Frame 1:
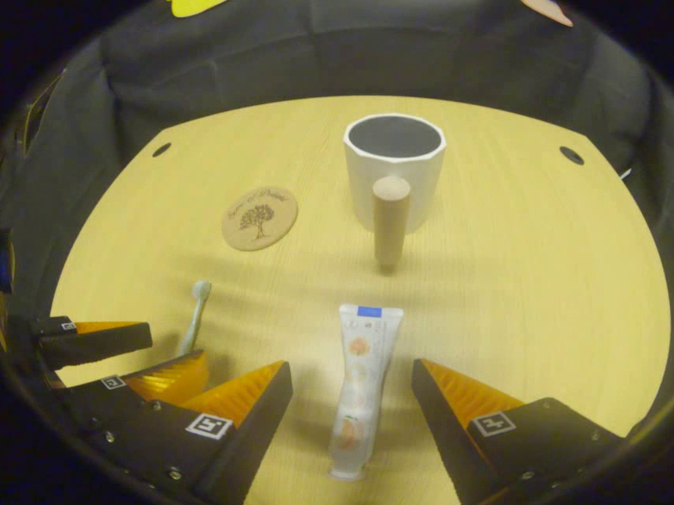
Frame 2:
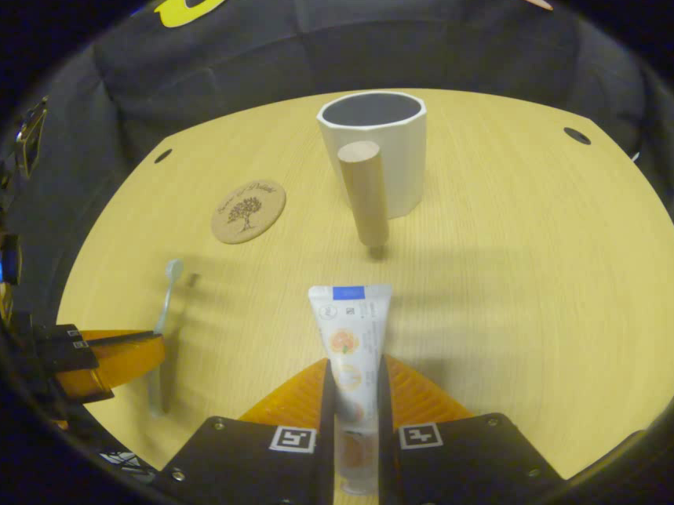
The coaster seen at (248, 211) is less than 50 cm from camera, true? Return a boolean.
True
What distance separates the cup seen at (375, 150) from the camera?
11.2 cm
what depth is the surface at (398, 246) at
19.3 cm
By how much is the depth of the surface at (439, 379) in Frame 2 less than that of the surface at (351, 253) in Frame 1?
9.6 cm
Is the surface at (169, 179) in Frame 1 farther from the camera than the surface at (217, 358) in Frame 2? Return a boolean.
True
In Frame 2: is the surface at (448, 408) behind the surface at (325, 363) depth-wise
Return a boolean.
False
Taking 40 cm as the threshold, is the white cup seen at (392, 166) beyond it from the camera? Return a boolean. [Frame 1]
False
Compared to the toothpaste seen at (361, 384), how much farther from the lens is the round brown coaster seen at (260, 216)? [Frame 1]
11.2 cm
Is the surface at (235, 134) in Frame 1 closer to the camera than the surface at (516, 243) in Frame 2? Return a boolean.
False
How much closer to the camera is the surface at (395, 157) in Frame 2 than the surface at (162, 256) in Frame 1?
11.1 cm
